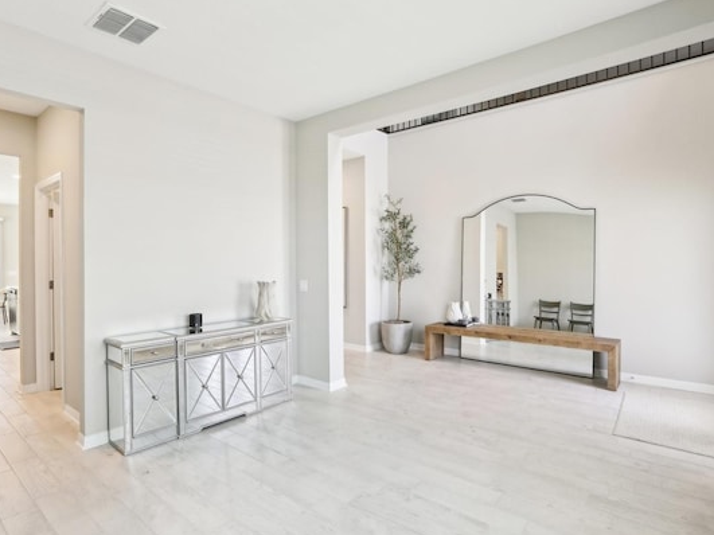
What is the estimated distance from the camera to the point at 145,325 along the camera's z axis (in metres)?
3.47

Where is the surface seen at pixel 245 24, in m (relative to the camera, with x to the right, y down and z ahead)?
(-0.75, -1.64, 2.80)

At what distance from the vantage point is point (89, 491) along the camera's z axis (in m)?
2.50

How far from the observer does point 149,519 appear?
2.22 m

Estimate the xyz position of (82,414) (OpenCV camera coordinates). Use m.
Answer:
(-2.11, 1.13, 3.16)

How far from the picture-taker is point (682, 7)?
257 centimetres

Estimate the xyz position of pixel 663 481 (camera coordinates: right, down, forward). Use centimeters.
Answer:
(193, 135, 266)

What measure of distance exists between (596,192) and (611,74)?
1.34 m

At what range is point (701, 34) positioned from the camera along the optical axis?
8.54ft

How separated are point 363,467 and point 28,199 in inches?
173

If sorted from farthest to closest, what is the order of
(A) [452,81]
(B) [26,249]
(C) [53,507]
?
1. (B) [26,249]
2. (A) [452,81]
3. (C) [53,507]

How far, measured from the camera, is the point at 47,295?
14.7 ft

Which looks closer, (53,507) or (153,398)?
(53,507)

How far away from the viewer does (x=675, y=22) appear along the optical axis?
2595 millimetres

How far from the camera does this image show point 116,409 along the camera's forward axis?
3.12 metres

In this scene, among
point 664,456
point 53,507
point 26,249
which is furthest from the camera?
point 26,249

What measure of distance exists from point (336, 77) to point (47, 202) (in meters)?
3.35

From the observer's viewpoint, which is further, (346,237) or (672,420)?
(346,237)

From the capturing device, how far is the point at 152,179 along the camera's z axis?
351 centimetres

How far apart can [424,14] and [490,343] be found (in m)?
4.24

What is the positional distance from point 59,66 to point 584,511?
176 inches

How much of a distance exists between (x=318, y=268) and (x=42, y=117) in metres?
3.22

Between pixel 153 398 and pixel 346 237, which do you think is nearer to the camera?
pixel 153 398
